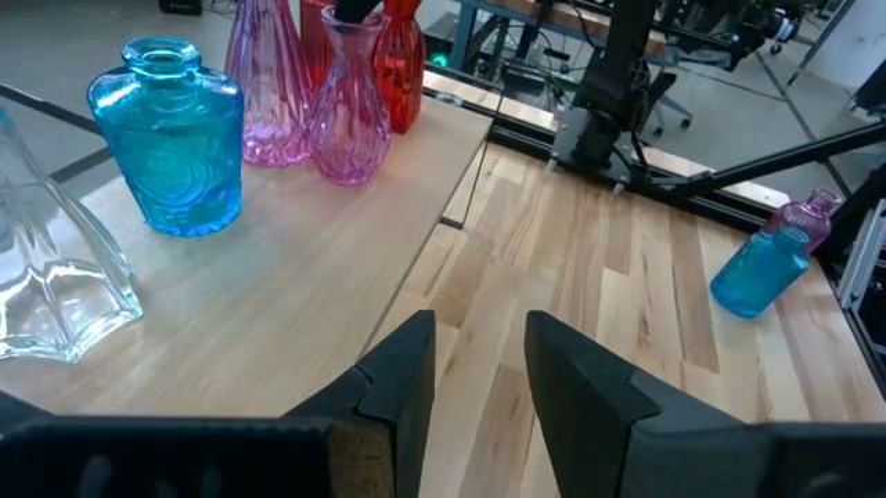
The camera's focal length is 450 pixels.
Prompt: Relative move from jaws to the pink vase near <266, 60>, in millimeters? Answer in a sentence.
Response: It needs 126mm left, 74mm up and 214mm forward.

Prompt: Relative move from jaws to the red vase near <398, 61>, in millimeters? Answer in a sentence.
Response: It needs 50mm left, 77mm up and 294mm forward.

